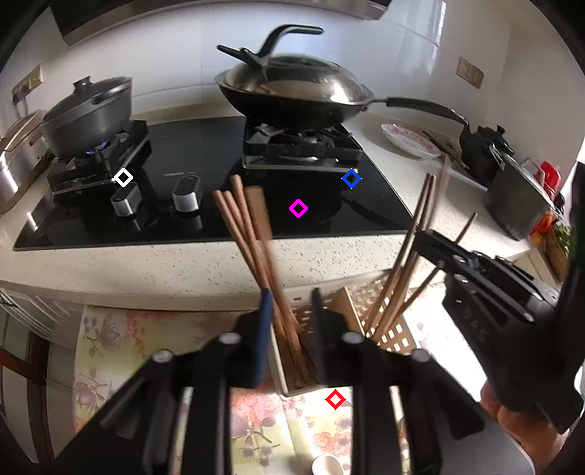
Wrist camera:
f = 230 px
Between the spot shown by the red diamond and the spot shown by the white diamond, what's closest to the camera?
the spot shown by the red diamond
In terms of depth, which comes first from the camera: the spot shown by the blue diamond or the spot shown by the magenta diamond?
the spot shown by the magenta diamond
